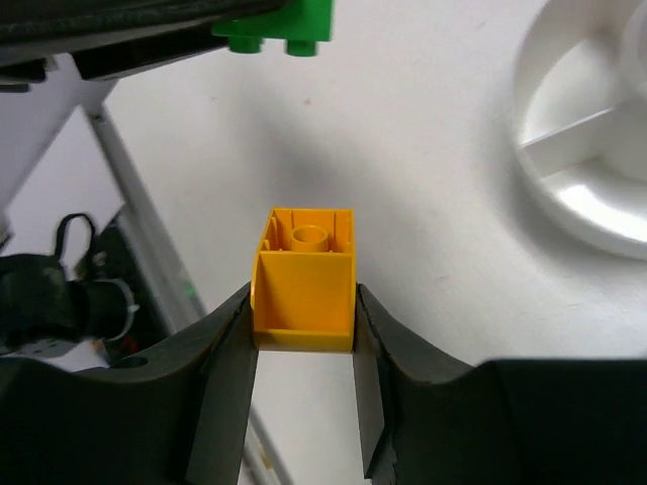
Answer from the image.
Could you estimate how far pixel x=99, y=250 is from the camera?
0.477 metres

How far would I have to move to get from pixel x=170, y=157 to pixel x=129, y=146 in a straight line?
0.081 metres

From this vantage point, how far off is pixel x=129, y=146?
0.486 metres

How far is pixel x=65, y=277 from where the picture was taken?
0.359 metres

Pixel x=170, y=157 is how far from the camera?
0.446 metres

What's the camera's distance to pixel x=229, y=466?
0.095 metres

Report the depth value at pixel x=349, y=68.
0.345 metres

